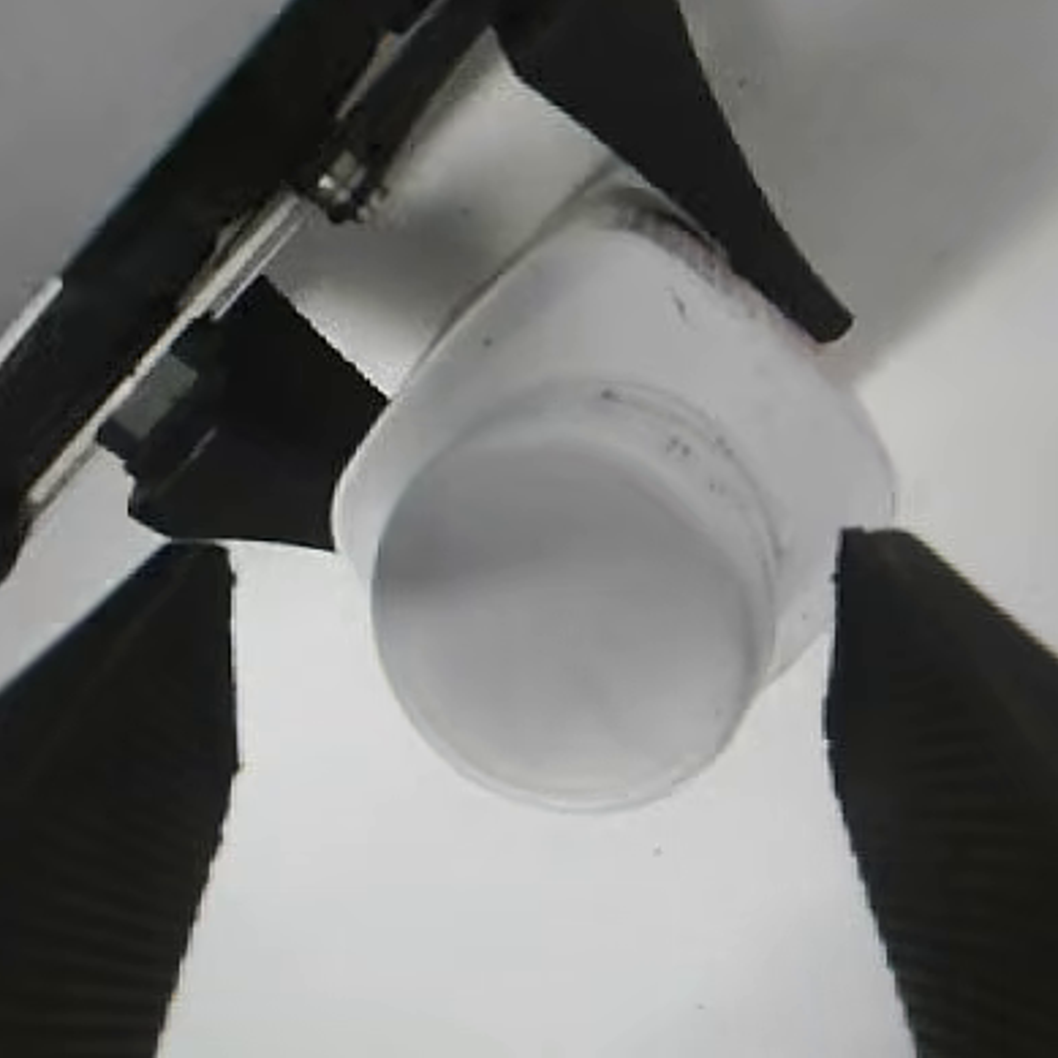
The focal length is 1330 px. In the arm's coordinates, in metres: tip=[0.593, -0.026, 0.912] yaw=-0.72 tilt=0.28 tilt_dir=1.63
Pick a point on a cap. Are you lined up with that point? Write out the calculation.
Cap: at (580, 599)
Going straight down, the gripper lands at: (546, 611)
Error right in the image ~ 0.003 m
Error up in the image ~ 0.001 m
Image right, in the arm's axes = (cos(yaw), sin(yaw)) = (cos(-0.72), sin(-0.72)) = (0.752, -0.659)
Image up, in the arm's axes = (-sin(yaw), cos(yaw)) = (0.659, 0.752)
Move = error right * image right + error up * image up = 0.003 * (0.752, -0.659) + 0.001 * (0.659, 0.752) = (0.003, -0.001) m
Goal = tip + move = (0.593, -0.026) + (0.003, -0.001) = (0.596, -0.027) m
Length of the move = sqrt(0.003**2 + (-0.001)**2) = 0.003 m
Lined up (within 0.02 m)? 0.003 < 0.02, so yes
